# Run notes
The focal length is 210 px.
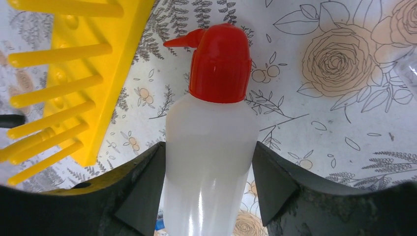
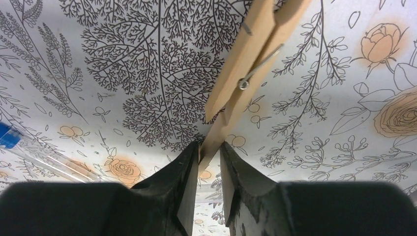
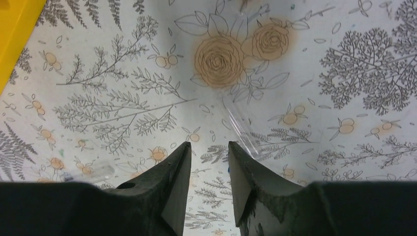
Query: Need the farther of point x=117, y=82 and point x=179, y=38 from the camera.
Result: Point x=117, y=82
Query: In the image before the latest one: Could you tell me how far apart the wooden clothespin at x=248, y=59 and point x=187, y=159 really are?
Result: 2.2 inches
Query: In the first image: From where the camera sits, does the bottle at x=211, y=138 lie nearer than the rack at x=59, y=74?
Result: Yes
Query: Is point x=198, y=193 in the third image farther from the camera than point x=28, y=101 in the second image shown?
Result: Yes
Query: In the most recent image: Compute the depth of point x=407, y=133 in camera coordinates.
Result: 6.8 inches
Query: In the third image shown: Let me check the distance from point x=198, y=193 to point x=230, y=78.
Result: 5.5 inches
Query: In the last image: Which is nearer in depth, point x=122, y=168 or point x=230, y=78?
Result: Point x=230, y=78
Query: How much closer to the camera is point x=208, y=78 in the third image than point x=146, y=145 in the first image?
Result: 1.7 inches
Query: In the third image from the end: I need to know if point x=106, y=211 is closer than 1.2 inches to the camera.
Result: No
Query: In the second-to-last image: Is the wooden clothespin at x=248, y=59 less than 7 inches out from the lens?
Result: Yes
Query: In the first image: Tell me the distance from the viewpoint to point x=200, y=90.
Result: 4.5 inches
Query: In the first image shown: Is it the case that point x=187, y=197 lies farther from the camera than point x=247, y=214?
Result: No
